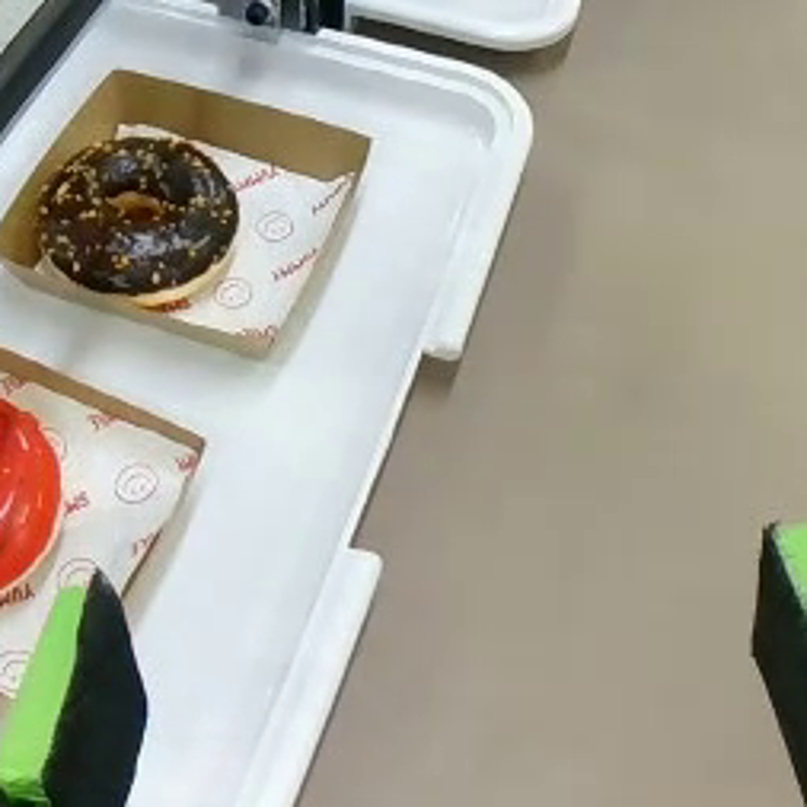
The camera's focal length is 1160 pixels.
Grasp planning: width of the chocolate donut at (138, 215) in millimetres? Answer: 91 mm.
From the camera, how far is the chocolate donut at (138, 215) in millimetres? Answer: 522 mm.
